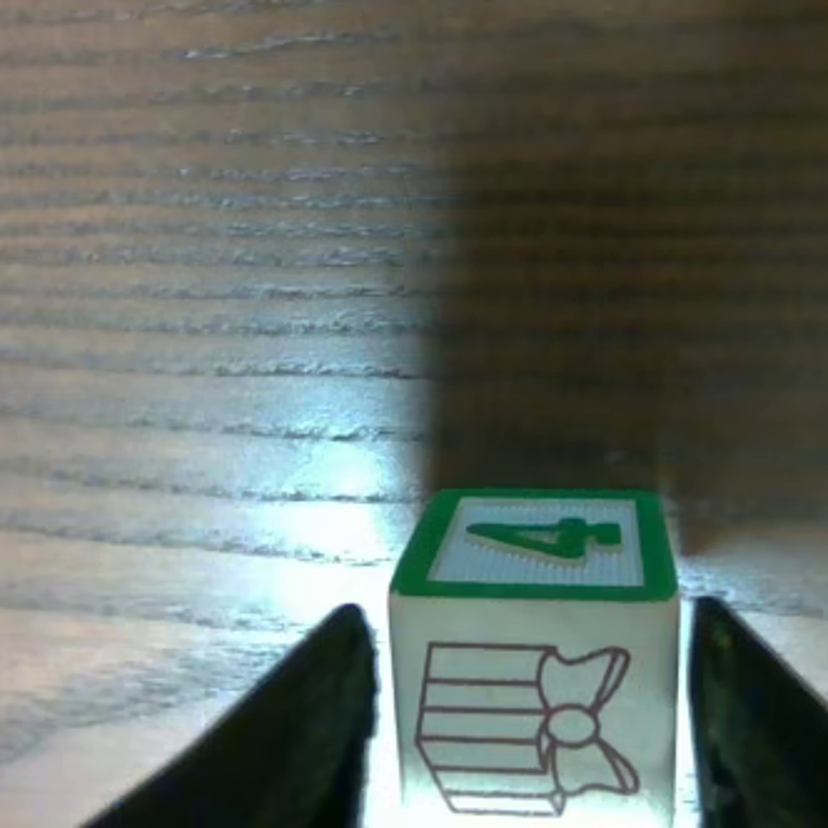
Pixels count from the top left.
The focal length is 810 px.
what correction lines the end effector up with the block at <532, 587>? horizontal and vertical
right by 0.2 cm / up by 1.7 cm
